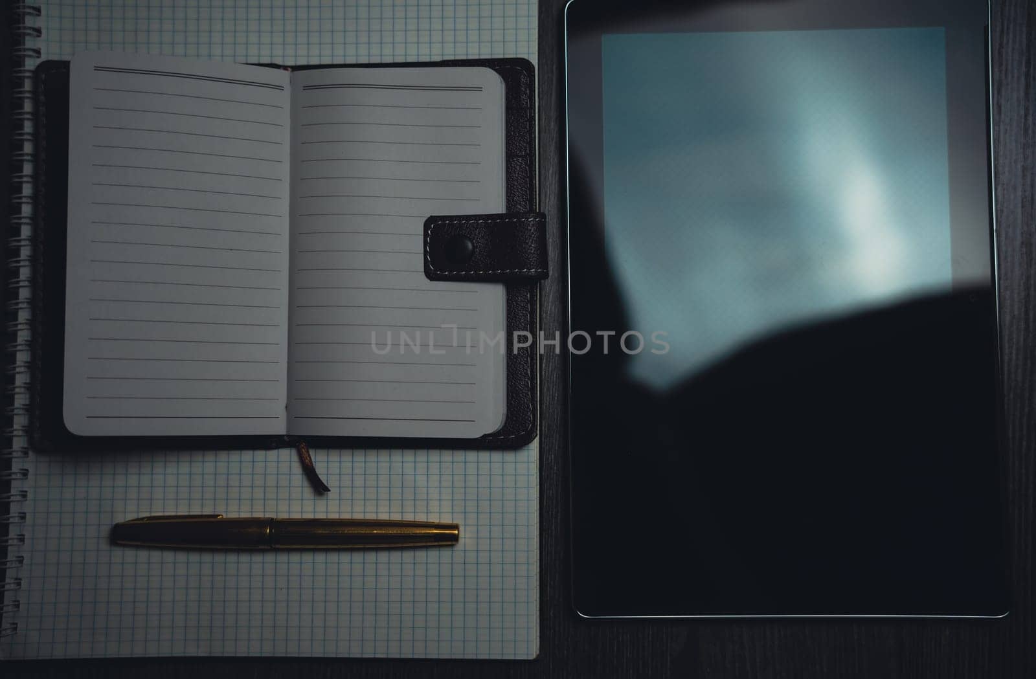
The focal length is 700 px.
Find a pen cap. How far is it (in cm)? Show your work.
Position in the image: (195, 531)
Edge pixels: (112, 531), (269, 533)
Span in the image = √((269 − 112)² + (533 − 531)²) = 157 px
True span ≈ 6.1 cm
Depth = focal length × true span ÷ span in the image = 700 × 6.1 ÷ 157 = 27.2 cm
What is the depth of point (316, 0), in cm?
28.6
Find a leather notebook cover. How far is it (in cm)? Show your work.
Position in the image: (498, 266)
Edge pixels: (34, 291), (544, 262)
Span in the image = √((544 − 34)² + (291 − 262)²) = 511 px
True span ≈ 20.1 cm
Depth = focal length × true span ÷ span in the image = 700 × 20.1 ÷ 511 = 27.5 cm
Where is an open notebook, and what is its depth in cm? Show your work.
Position in the image: (274, 248)
Edge pixels: (70, 239), (502, 286)
Span in the image = √((502 − 70)² + (286 − 239)²) = 435 px
True span ≈ 16.7 cm
Depth = focal length × true span ÷ span in the image = 700 × 16.7 ÷ 435 = 26.9 cm
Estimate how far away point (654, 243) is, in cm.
28.2
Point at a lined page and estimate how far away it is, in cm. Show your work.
Position in the image: (176, 248)
Edge pixels: (176, 59), (176, 432)
Span in the image = 432 − 59 = 373 px
True span ≈ 14.2 cm
Depth = focal length × true span ÷ span in the image = 700 × 14.2 ÷ 373 = 26.6 cm
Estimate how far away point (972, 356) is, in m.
0.28
